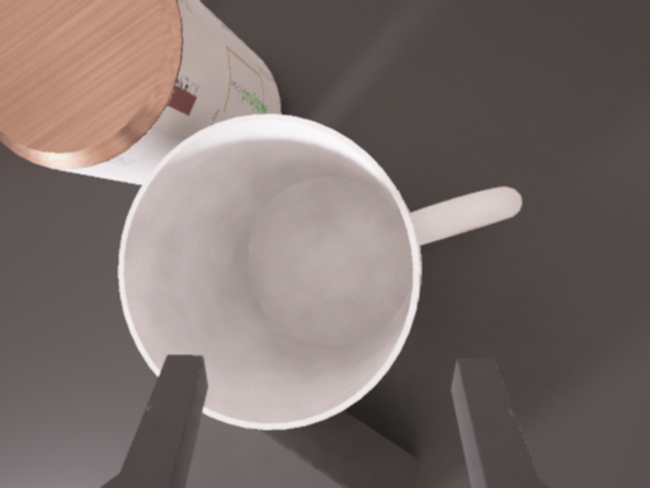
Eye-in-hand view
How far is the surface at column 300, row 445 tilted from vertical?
about 1°
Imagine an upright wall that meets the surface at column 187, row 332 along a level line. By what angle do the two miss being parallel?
about 3°
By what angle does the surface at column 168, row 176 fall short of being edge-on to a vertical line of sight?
about 1°
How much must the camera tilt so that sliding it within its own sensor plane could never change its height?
about 12°
